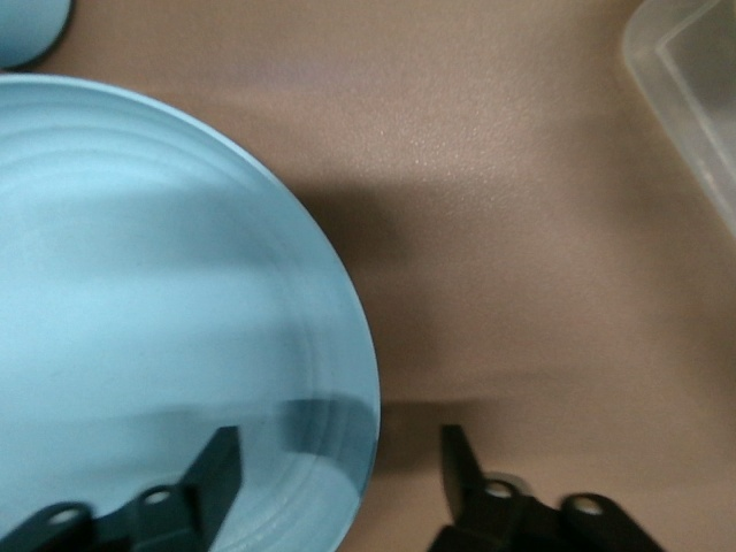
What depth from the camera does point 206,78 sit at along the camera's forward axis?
14.6 cm

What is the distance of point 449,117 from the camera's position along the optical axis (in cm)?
14.8

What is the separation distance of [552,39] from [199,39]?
0.377 feet

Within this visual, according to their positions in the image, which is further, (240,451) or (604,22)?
(240,451)

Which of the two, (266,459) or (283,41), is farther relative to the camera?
(266,459)

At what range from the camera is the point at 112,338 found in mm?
162

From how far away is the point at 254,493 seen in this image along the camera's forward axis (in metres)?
0.171

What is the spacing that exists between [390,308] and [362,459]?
0.054 metres

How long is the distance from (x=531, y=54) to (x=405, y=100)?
0.044 meters

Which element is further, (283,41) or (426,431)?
(426,431)

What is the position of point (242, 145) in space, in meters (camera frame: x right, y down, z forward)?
(-0.044, -0.045, 0.150)

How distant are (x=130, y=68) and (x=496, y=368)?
16.4cm

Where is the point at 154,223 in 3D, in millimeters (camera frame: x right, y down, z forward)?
(-75, -19, 154)

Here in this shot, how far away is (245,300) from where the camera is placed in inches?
6.24

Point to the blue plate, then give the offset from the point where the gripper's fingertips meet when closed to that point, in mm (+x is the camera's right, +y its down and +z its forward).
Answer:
(150, 288), offset (-68, -56, -5)

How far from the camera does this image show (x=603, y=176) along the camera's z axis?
15.1 cm

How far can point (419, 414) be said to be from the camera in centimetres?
16.8

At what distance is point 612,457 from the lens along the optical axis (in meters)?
0.171
